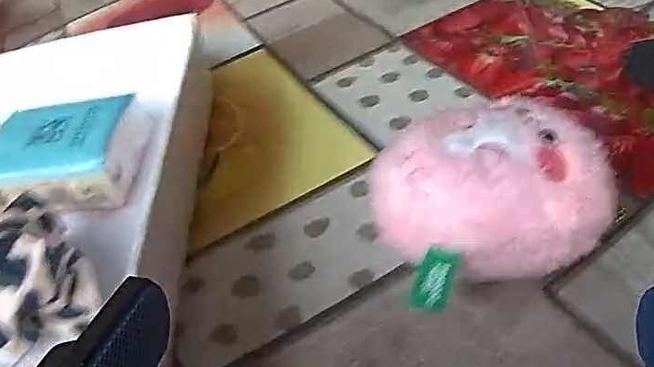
If someone dragged the blue tissue pack to the spotted cloth at [14, 272], would that drag bring the object closer to the camera or farther from it?
Answer: closer
Pretend the robot grabs the blue tissue pack and brings it to the pink plush ball. Does the gripper carry it left or right in the frame?
Answer: right
To bring the spotted cloth at [14, 272] to the white tray at [175, 120], should the robot move it toward the left or the right side of the image?
Answer: right
